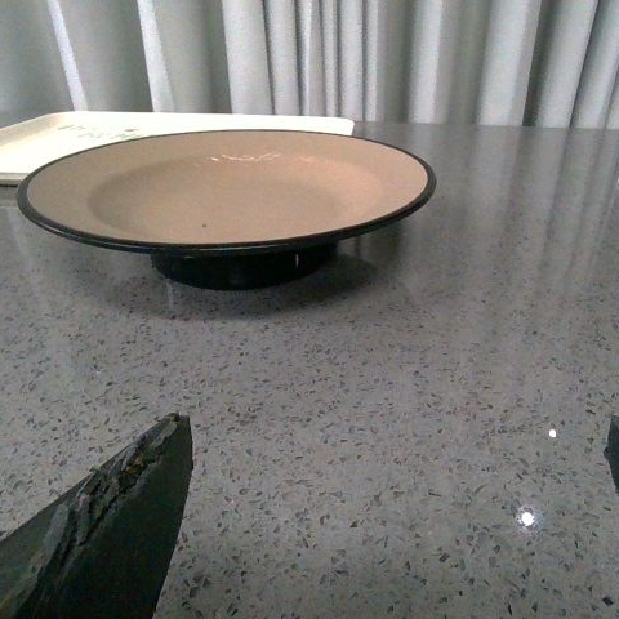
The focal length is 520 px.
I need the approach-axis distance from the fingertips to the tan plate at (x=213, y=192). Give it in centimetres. 26 cm
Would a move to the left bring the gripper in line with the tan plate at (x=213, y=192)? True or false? true
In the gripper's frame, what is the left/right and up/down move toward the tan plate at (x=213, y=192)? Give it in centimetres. left 10 cm / down 3 cm
